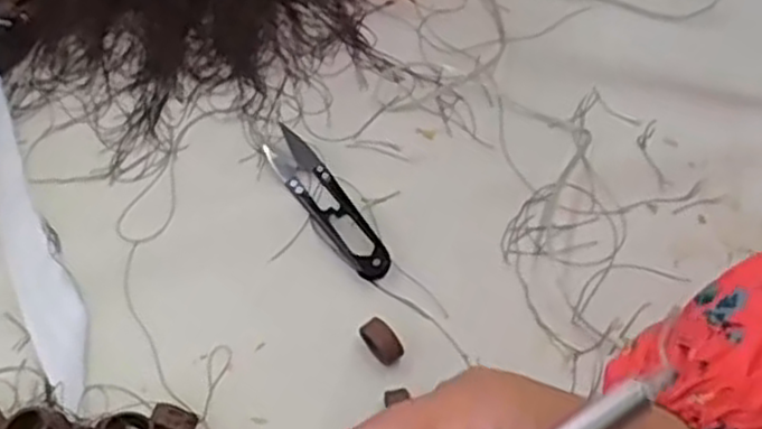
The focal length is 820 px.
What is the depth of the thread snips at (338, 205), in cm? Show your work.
Opposite edges: (278, 124), (389, 269)
Physical size ≈ 9.3 cm
Apparent size = sqrt((389 - 278)^2 + (269 - 124)^2) = 183 px
Depth = focal length * physical size / apparent size = 820 * 9.3 / 183 = 41.7 cm
